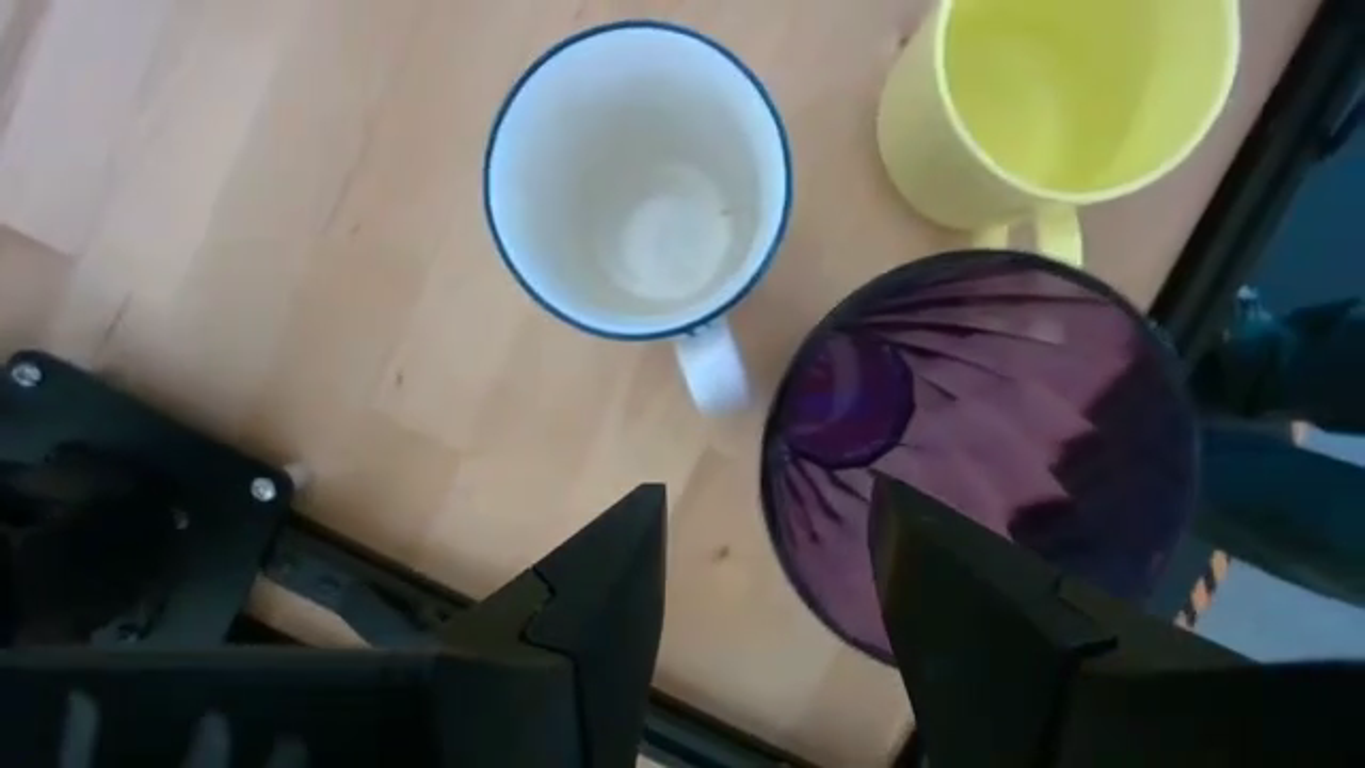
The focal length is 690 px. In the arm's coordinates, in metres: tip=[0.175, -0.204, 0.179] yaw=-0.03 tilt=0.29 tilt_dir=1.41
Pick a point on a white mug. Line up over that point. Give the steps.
White mug: pixel (647, 210)
Where the gripper would land: (697, 408)
Gap right in the image ≈ -0.022 m
Gap up in the image ≈ 0.083 m
Image right, in the arm's axes = (cos(yaw), sin(yaw)) = (cos(-0.03), sin(-0.03)) = (1.000, -0.030)
Image up, in the arm's axes = (-sin(yaw), cos(yaw)) = (0.030, 1.000)
Move = gap right × image right + gap up × image up = -0.022 × (1.000, -0.030) + 0.083 × (0.030, 1.000) = (-0.020, 0.084) m
Goal = tip + move = (0.175, -0.204) + (-0.020, 0.084) = (0.155, -0.120) m
Distance to move = √((-0.020)² + 0.084²) = 0.086 m
Lined up to begin with (within 0.02 m)? 0.086 ≥ 0.02, so no
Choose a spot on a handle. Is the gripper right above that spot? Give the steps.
Handle: pixel (709, 350)
Where the gripper would land: (697, 408)
Gap right in the image ≈ -0.002 m
Gap up in the image ≈ 0.025 m
Image right, in the arm's axes = (cos(yaw), sin(yaw)) = (cos(-0.03), sin(-0.03)) = (1.000, -0.030)
Image up, in the arm's axes = (-sin(yaw), cos(yaw)) = (0.030, 1.000)
Move = gap right × image right + gap up × image up = -0.002 × (1.000, -0.030) + 0.025 × (0.030, 1.000) = (-0.001, 0.025) m
Goal = tip + move = (0.175, -0.204) + (-0.001, 0.025) = (0.174, -0.179) m
Distance to move = √((-0.001)² + 0.025²) = 0.025 m
Lined up (within 0.02 m)? 0.025 ≥ 0.02, so no
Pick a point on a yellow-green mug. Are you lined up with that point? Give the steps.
Yellow-green mug: pixel (1054, 97)
Where the gripper would land: (697, 408)
Gap right in the image ≈ 0.132 m
Gap up in the image ≈ 0.119 m
Image right, in the arm's axes = (cos(yaw), sin(yaw)) = (cos(-0.03), sin(-0.03)) = (1.000, -0.030)
Image up, in the arm's axes = (-sin(yaw), cos(yaw)) = (0.030, 1.000)
Move = gap right × image right + gap up × image up = 0.132 × (1.000, -0.030) + 0.119 × (0.030, 1.000) = (0.136, 0.115) m
Goal = tip + move = (0.175, -0.204) + (0.136, 0.115) = (0.311, -0.089) m
Distance to move = √(0.136² + 0.115²) = 0.178 m
Lined up (within 0.02 m)? 0.178 ≥ 0.02, so no
